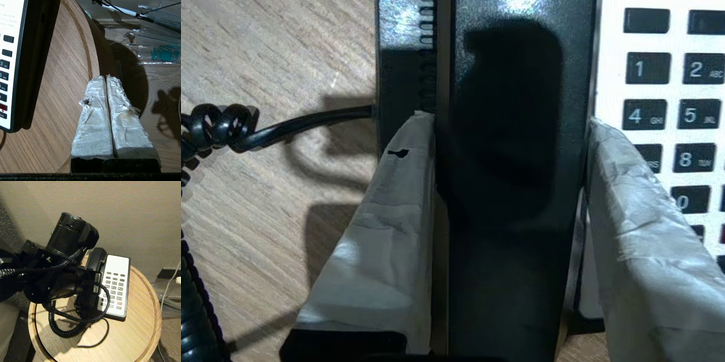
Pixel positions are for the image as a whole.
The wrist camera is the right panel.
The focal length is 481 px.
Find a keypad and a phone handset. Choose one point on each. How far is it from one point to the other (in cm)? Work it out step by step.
Keypad: at (699, 106), depth ~ 16.3 cm
Phone handset: at (518, 69), depth ~ 13.2 cm
Offset in the image plane ~ 6.5 cm
Depth offset = 16.3 - 13.2 = 3.1 cm
Distance = sqrt(offset in the image plane**2 + depth offset**2) = sqrt(6.5**2 + 3.1**2) = 7.2 cm
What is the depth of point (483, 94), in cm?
13.4
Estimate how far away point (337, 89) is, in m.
0.19
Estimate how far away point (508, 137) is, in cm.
13.8
